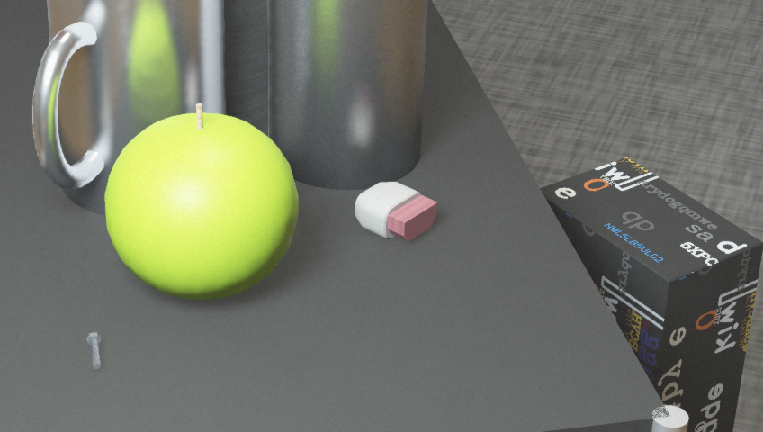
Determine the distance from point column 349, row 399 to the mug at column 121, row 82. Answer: About 17.2 cm apart.
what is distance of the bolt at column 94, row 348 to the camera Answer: Approximately 70.2 cm.
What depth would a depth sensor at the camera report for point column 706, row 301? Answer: Close to 85.9 cm.
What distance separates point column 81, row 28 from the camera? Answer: Around 73.8 cm.
